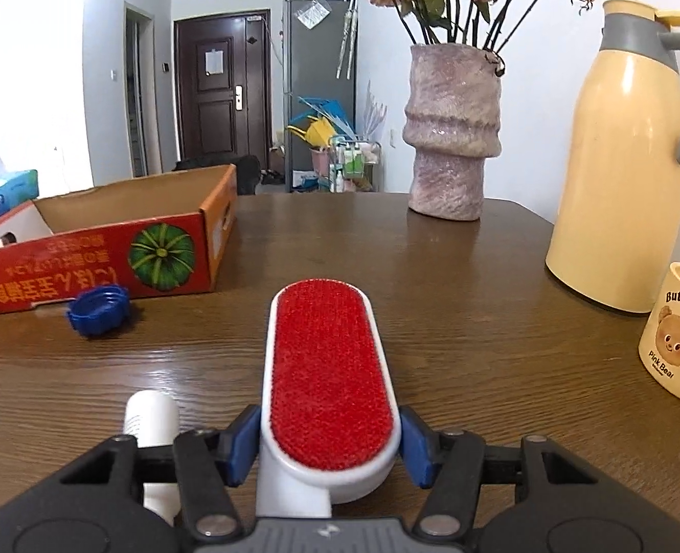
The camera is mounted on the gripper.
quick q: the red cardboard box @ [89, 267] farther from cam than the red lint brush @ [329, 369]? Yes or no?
Yes
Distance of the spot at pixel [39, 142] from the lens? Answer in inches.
Approx. 80.9 inches
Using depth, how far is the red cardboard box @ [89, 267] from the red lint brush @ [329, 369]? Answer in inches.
Approx. 9.8 inches
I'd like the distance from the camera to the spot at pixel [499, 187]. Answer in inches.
Approx. 33.0 inches
